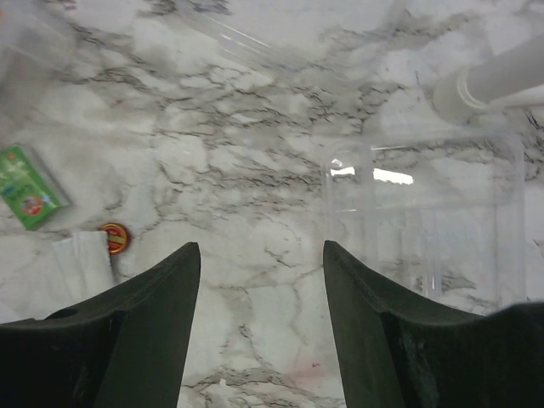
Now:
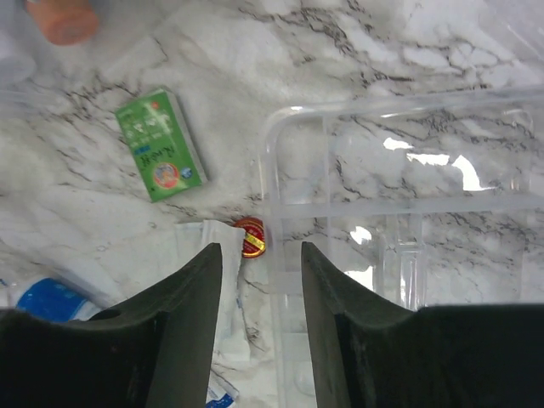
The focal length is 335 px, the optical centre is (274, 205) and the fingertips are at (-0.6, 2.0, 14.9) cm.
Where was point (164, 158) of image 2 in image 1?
[27, 192]
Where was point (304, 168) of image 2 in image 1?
[138, 176]
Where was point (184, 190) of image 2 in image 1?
[52, 216]
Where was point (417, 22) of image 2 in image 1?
[183, 61]
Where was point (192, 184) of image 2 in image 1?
[54, 206]
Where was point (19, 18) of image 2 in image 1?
out of view
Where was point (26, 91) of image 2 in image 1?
out of view
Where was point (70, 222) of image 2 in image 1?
out of view
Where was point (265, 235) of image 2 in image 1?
[124, 232]
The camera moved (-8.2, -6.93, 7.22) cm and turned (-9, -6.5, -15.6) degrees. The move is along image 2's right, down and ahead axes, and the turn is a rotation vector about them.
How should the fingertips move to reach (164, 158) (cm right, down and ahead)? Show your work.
Match in image 1: (27, 192)
Lens distortion: small
Without the rotation = (27, 192) rotated by (9, 6.5, 15.6) degrees = (93, 83)
Disparity in y = 83 - 158 = -75 px
Pixels from centre = 83 - 205 = -122 px
Depth = (focal length × move down - pixels from centre × move ahead) / disparity = (335 × (-6.93) - (-122) × 7.22) / (-75) = (-2321.55 - (-880.84)) / (-75) = -1440.71 / (-75) = 19.2 cm
Right of the camera = (x - centre x) × depth / focal length = (164 - 274) × 19.2 / 335 = -6.3 cm
Down from the camera = (y - centre y) × depth / focal length = (158 - 205) × 19.2 / 335 = -2.7 cm
From the fingertips = (right, down, depth) - fingertips = (-6.3, -2.7, 19.2) - (-0.6, 2.0, 14.9) = (-5.7, -4.7, 4.3) cm
Between the fingers? no
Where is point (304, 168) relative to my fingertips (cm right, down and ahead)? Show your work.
Match in image 1: (138, 176)
Lens distortion: small
Without the rotation = (138, 176) rotated by (9, 6.5, 15.6) degrees = (196, 94)
Disparity in x = 196 - 304 = -108 px
Pixels from centre = 196 - 274 = -78 px
Depth = (focal length × move right - pixels from centre × move ahead) / disparity = (335 × (-8.2) - (-78) × 7.22) / (-108) = (-2747 - (-563.16)) / (-108) = -2183.84 / (-108) = 20.2 cm
Right of the camera = (x - centre x) × depth / focal length = (304 - 274) × 20.2 / 335 = 1.8 cm
Down from the camera = (y - centre y) × depth / focal length = (168 - 205) × 20.2 / 335 = -2.2 cm
From the fingertips = (right, down, depth) - fingertips = (1.8, -2.2, 20.2) - (-0.6, 2.0, 14.9) = (2.4, -4.2, 5.3) cm
Between the fingers? no
